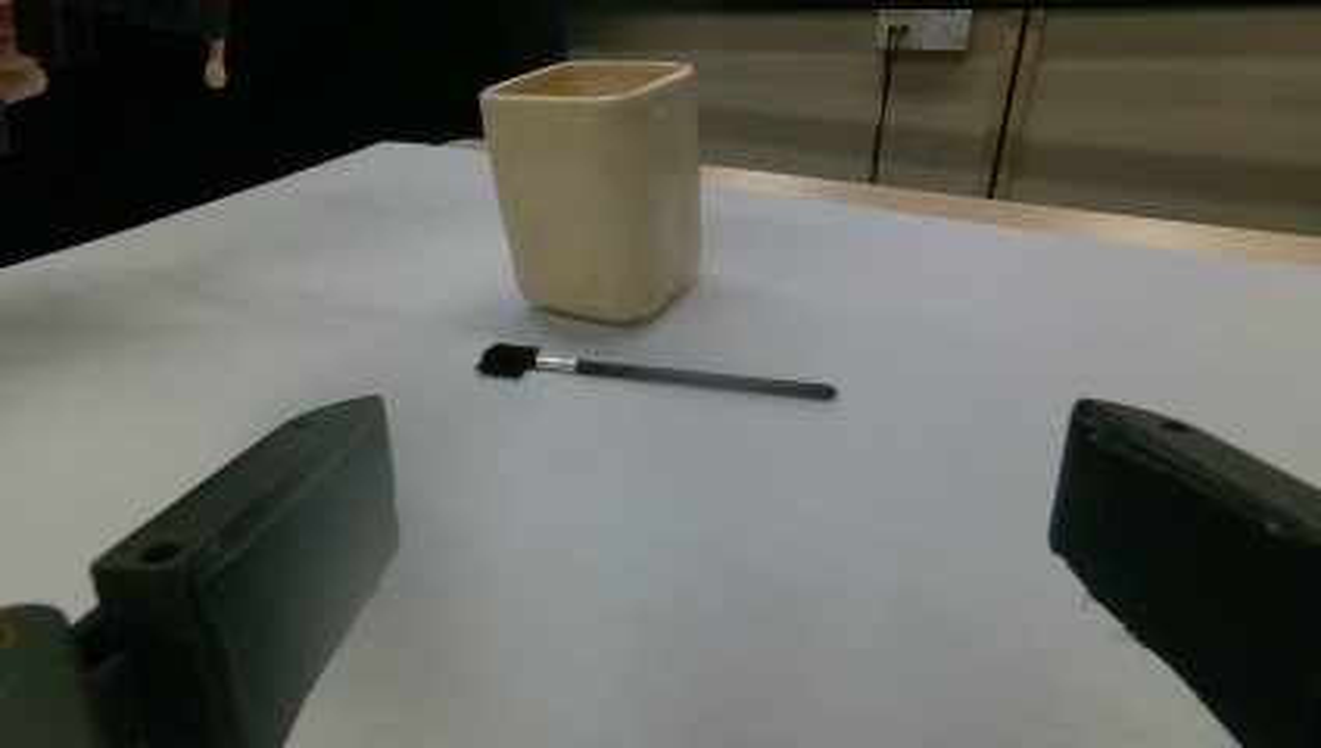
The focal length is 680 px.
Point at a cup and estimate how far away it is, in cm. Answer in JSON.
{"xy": [590, 123], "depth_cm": 27.9}
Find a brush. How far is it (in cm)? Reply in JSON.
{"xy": [512, 359], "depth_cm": 31.7}
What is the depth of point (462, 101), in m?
1.213
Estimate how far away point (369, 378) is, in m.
0.318
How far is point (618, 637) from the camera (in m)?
0.193
